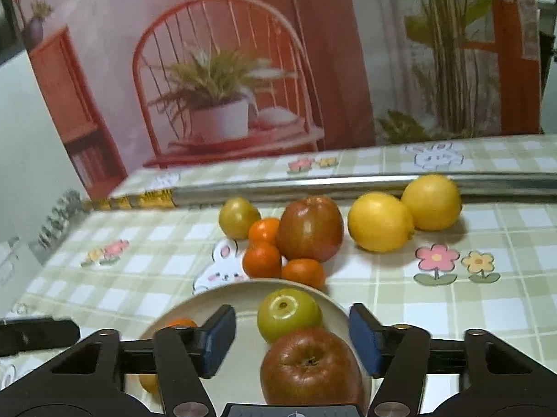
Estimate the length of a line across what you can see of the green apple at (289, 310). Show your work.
True span ~ 4.6 cm
Opposite edges: (257, 323), (316, 301)
Span in pixels = sqrt((316 - 257)**2 + (323 - 301)**2) = 63 px
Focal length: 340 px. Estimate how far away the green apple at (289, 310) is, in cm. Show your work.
Distance from the camera = focal length * true span / span in pixels = 340 * 4.6 / 63 = 24.8 cm
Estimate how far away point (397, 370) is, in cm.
7.3
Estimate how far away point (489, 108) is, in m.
0.610
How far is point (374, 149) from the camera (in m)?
0.516
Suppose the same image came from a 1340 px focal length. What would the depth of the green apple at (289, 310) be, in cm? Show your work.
Distance from the camera = focal length * true span / span in pixels = 1340 * 4.6 / 63 = 97.8 cm
